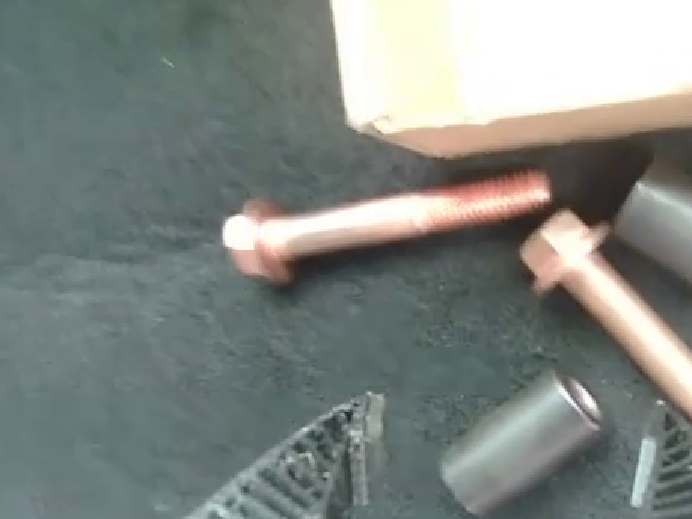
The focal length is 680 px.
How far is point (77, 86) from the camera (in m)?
0.205
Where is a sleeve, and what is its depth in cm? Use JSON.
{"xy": [534, 439], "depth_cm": 13.8}
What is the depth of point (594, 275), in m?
0.141
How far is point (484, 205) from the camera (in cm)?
15.5
